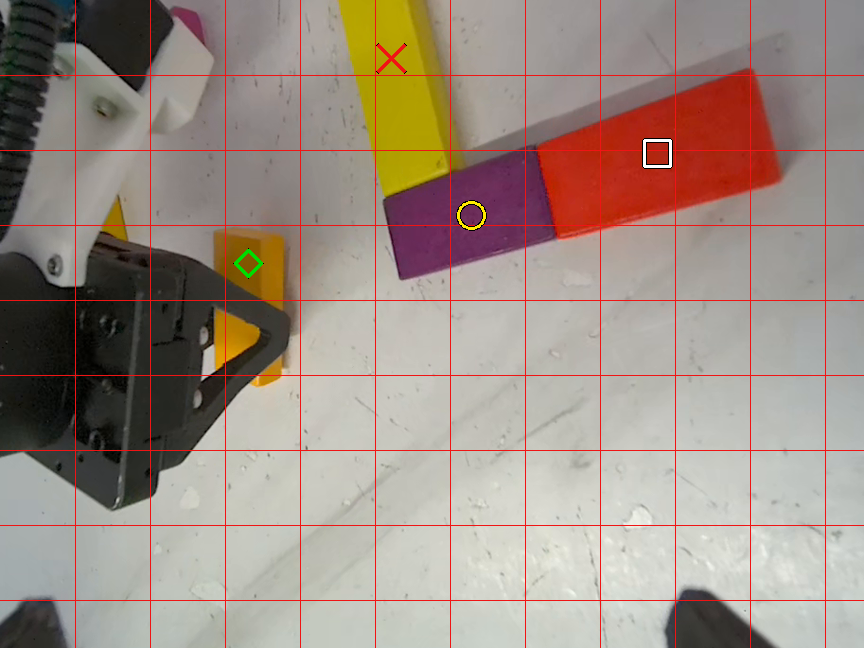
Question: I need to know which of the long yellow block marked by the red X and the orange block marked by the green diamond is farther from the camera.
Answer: The orange block

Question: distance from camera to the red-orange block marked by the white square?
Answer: 18.4cm

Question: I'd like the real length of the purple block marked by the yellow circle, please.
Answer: 5.8cm

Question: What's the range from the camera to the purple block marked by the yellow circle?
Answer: 21.6cm

